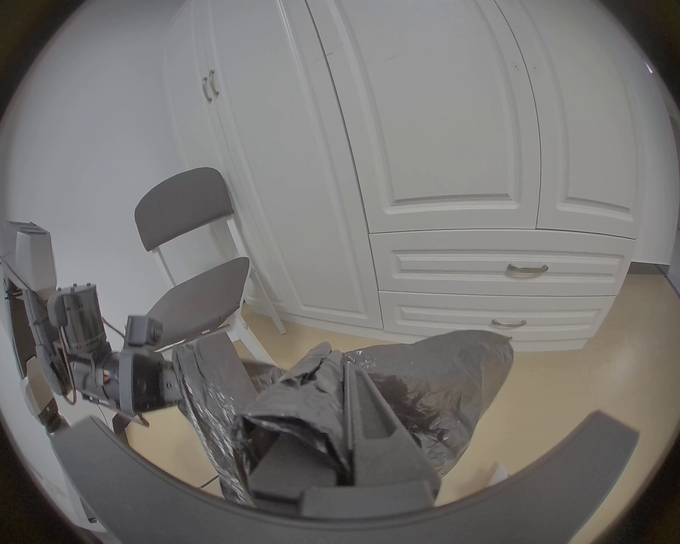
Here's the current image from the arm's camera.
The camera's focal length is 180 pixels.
(1) Checking: how far is the spot at pixel 286,137 from my camera right now, in centimetres?
Solution: about 39.5 cm
(2) I wonder if the spot at pixel 354,161 is further away from the camera than the spot at pixel 304,307. True or false?
Solution: false
(3) Check whether the spot at pixel 399,224 lies at a greater depth than the spot at pixel 223,152. True or false?
Solution: false
(4) Of the two, the spot at pixel 480,258 and the spot at pixel 333,222, which is closest to the camera?
Solution: the spot at pixel 480,258
(5) What's the distance between the spot at pixel 333,222 and the spot at pixel 399,224, in centimetres?
Solution: about 17.4 cm
(6) How far apart, point to point, are the spot at pixel 223,152 and the spot at pixel 304,307, in centimetres?
Solution: about 67.8 cm
